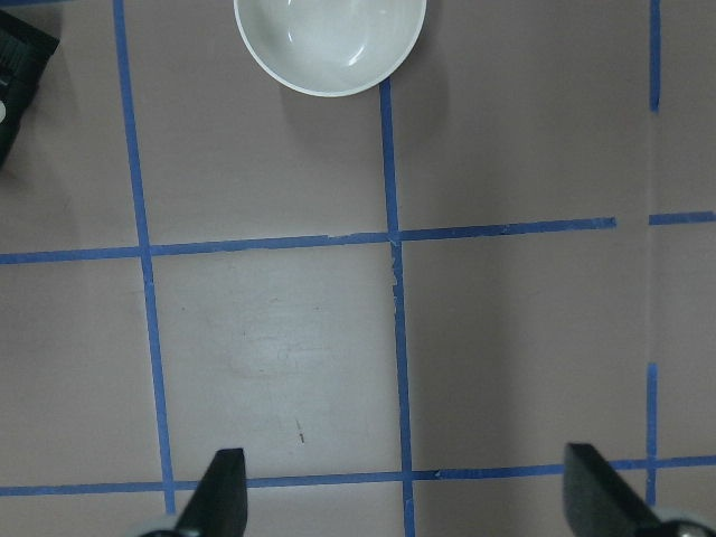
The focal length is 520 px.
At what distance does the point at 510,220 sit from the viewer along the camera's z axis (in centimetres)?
48.4

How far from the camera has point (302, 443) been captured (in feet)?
1.685

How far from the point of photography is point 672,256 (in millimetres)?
485

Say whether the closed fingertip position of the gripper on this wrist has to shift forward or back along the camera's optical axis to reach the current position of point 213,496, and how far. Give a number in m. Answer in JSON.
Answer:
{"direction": "back", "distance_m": 0.041}

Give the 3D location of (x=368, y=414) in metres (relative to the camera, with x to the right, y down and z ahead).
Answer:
(0.008, 0.141, 0.509)

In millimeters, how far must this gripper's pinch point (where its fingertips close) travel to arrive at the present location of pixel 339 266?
340

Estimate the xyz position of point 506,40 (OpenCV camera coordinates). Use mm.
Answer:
(131, -207, 466)

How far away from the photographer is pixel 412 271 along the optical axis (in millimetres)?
492

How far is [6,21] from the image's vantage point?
1.484 ft

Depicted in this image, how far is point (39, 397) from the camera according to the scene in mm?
514

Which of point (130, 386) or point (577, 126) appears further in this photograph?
point (130, 386)

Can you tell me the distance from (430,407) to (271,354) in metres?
0.163

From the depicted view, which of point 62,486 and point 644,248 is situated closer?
point 644,248

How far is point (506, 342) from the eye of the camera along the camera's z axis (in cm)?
49.8

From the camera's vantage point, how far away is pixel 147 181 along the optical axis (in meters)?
0.488

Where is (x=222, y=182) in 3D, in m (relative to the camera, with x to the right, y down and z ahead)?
(-0.130, -0.082, 0.487)

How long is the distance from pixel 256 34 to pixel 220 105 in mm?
77

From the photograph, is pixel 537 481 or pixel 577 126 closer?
pixel 577 126

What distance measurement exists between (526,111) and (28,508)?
628 mm

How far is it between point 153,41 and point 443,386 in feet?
1.380

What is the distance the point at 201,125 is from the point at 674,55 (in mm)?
433

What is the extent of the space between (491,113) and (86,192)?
385 millimetres

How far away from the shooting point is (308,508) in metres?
0.521

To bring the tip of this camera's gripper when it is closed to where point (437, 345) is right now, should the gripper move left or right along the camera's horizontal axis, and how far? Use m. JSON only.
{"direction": "right", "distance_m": 0.062}

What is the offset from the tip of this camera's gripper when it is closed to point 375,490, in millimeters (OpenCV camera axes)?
(2, 162, 357)
